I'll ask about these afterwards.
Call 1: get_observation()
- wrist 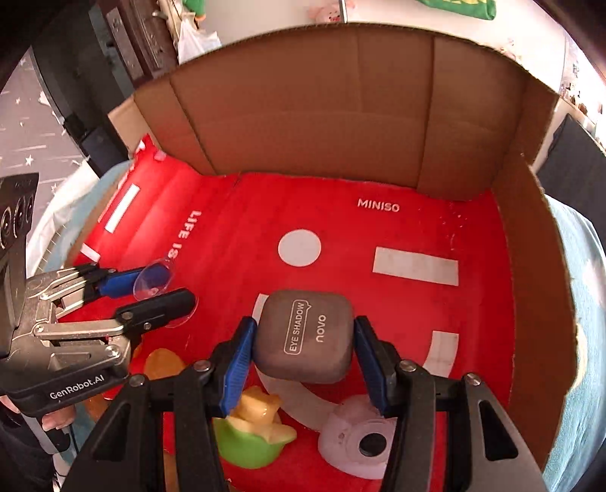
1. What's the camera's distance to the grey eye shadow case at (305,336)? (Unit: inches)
approx. 4.1 inches
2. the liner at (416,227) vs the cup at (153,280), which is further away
the liner
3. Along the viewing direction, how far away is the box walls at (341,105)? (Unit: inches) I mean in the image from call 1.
approx. 5.3 inches
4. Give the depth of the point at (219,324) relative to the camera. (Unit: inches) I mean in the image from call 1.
approx. 5.9 inches
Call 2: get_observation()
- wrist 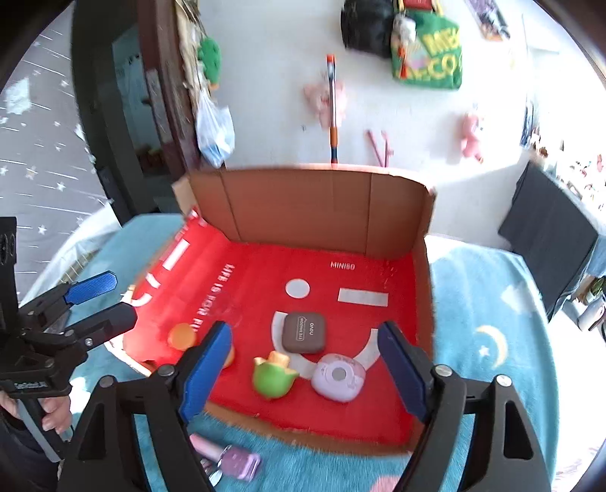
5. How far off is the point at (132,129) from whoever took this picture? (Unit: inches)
approx. 118.4 inches
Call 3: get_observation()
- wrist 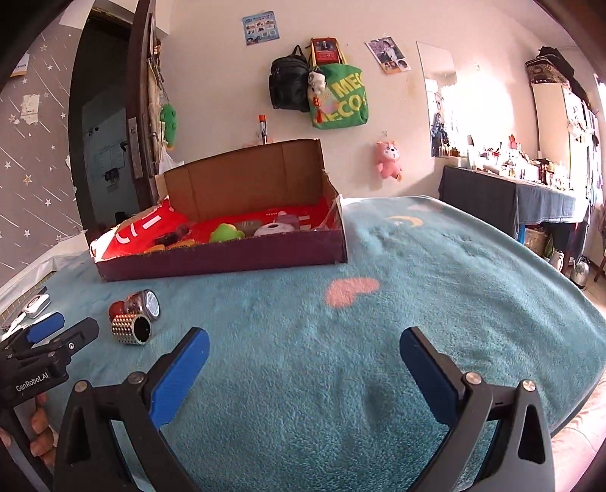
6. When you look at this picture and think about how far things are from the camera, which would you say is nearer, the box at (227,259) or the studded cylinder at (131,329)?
the studded cylinder
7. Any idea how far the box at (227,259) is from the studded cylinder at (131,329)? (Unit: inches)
approx. 4.8 inches
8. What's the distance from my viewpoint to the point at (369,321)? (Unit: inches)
approx. 6.0 inches
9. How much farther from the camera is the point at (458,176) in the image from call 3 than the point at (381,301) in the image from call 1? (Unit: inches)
37.5 inches
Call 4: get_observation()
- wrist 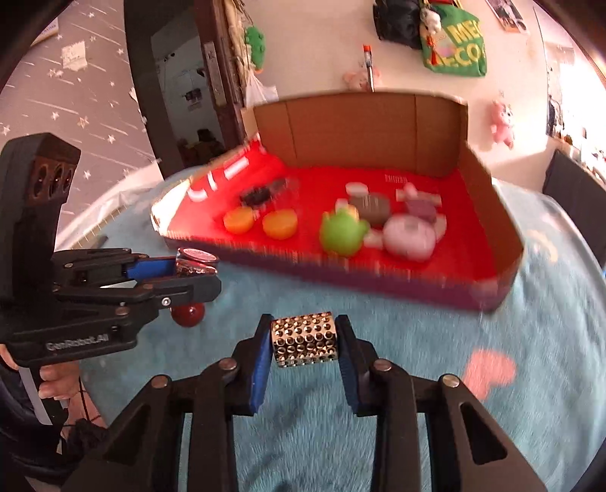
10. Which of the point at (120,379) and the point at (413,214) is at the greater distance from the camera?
the point at (413,214)
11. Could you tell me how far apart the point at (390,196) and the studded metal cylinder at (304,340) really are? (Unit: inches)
approx. 9.9 inches
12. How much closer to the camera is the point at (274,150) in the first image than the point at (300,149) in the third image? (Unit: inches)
8.6 inches
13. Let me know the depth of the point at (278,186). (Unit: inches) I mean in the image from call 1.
approx. 8.1 inches
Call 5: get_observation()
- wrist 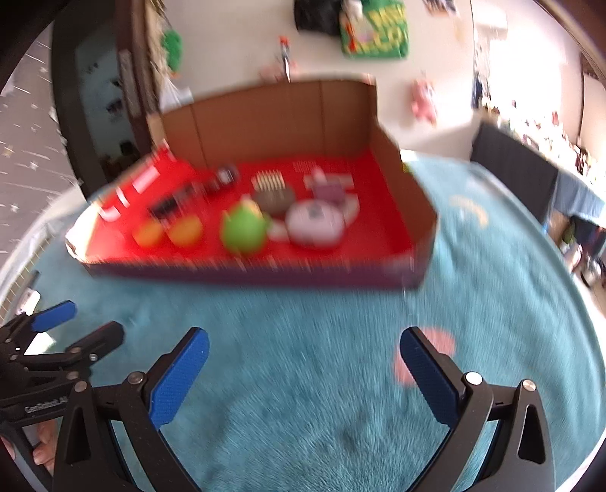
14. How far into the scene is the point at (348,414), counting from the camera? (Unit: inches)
approx. 4.3 inches
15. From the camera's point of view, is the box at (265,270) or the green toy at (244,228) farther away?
the green toy
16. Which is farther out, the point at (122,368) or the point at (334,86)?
the point at (334,86)
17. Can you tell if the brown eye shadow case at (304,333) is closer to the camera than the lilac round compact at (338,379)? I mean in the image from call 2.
no
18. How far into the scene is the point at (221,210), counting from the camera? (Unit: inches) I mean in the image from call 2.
approx. 13.9 inches
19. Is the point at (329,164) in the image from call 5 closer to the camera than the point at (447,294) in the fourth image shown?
no
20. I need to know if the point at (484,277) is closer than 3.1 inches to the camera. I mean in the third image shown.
no
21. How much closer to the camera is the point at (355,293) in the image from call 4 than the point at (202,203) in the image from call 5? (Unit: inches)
3.8 inches
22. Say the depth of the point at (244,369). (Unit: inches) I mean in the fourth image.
approx. 3.1 inches
